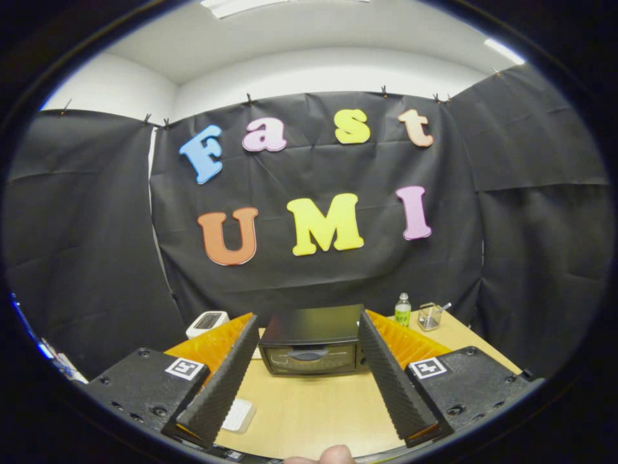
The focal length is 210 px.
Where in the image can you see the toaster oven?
(314, 341)

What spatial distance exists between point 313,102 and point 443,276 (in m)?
1.339

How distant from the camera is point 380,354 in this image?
88 mm

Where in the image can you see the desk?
(311, 406)

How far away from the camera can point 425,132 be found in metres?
0.946

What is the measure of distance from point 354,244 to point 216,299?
0.778 m

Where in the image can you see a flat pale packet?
[239,414]

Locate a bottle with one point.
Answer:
[402,310]

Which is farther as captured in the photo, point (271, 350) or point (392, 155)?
point (392, 155)

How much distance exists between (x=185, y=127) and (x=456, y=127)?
1.739m

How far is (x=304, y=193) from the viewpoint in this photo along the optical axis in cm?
98.0

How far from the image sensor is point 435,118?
0.937m

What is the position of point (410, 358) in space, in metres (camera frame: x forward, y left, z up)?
(0.075, -0.051, -0.072)

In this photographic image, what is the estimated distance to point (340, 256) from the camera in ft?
3.203

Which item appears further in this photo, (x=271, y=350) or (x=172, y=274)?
(x=172, y=274)

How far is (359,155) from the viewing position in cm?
96.4

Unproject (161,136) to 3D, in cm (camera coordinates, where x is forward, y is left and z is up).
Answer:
(94.5, 96.0, 71.7)

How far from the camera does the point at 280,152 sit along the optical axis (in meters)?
0.980

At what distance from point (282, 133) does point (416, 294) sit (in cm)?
121.2

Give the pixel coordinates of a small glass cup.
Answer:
(429, 316)

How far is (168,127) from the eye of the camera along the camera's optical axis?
962mm
